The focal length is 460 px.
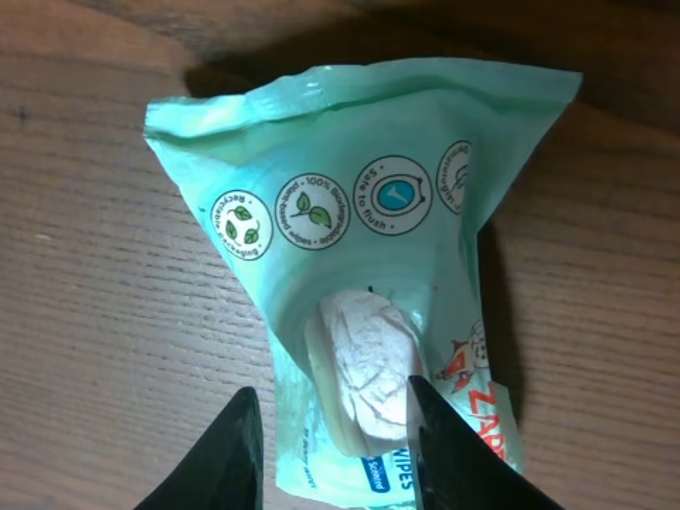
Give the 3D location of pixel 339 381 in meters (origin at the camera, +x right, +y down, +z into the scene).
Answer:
(0.000, 0.028, 0.102)

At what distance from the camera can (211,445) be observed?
6.8 cm

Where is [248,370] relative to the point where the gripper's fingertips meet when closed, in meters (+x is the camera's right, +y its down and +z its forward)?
(-0.025, 0.002, 0.050)

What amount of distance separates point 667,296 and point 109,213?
0.489ft

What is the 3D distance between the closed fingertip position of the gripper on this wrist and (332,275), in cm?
3.0

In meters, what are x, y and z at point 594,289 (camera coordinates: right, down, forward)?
(0.065, 0.009, 0.120)

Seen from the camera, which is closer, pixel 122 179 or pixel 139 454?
pixel 122 179

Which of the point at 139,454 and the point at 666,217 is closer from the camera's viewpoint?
the point at 666,217

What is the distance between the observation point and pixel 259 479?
91mm

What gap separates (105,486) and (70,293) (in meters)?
0.089

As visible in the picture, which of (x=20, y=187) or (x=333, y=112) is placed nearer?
(x=333, y=112)

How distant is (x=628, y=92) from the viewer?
0.328ft

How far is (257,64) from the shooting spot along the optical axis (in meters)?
0.106

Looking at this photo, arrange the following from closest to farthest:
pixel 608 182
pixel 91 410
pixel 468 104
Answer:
pixel 468 104 → pixel 608 182 → pixel 91 410

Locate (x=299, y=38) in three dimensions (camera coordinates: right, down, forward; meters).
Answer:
(-0.009, -0.049, 0.103)

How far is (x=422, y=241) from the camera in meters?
0.089

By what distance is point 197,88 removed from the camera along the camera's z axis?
0.359 ft

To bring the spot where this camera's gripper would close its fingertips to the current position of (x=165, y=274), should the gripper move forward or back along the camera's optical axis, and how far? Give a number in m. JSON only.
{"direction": "forward", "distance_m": 0.038}

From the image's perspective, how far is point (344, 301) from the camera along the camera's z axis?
0.312ft

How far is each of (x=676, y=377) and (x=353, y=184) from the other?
0.355ft

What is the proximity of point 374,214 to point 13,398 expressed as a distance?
16.0 centimetres

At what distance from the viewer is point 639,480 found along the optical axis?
144 mm

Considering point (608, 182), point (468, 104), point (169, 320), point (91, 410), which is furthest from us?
point (91, 410)

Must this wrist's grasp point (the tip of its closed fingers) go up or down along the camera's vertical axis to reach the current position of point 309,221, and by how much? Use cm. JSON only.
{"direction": "up", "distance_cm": 4.1}

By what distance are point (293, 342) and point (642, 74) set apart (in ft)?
0.306

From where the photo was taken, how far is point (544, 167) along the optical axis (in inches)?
4.27
